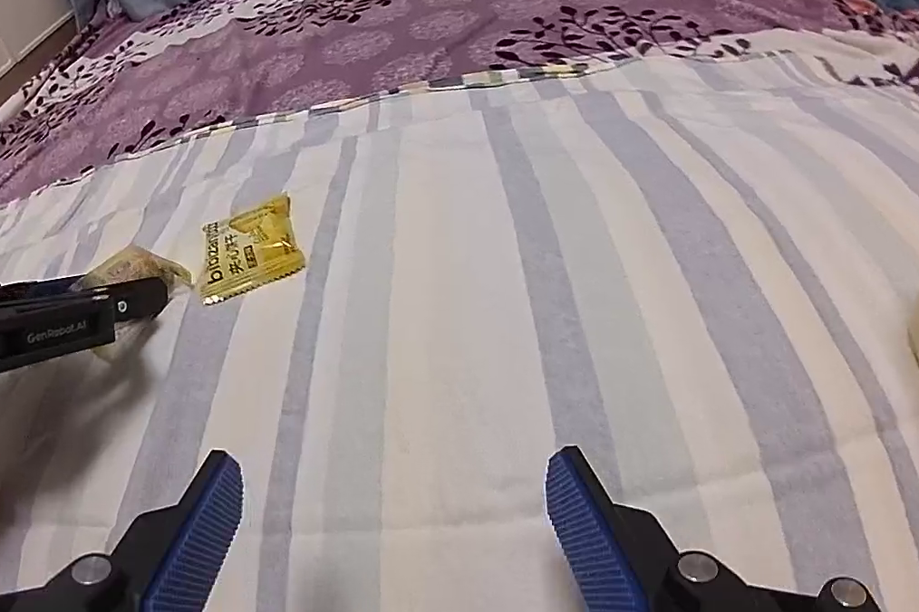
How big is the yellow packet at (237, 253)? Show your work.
Actual span: about 4.9 cm
Edges: (204, 266), (293, 232)
Span in the image = sqrt((293 - 204)^2 + (266 - 232)^2) = 95 px
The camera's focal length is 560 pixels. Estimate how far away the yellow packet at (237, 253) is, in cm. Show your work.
Distance = focal length * actual span / span in the image = 560 * 4.9 / 95 = 28.9 cm
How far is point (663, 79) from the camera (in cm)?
45.2
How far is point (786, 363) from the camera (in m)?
0.160
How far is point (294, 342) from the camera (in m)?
0.232
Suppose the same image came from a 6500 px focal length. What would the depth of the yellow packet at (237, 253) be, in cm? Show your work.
Distance = focal length * actual span / span in the image = 6500 * 4.9 / 95 = 335.3 cm
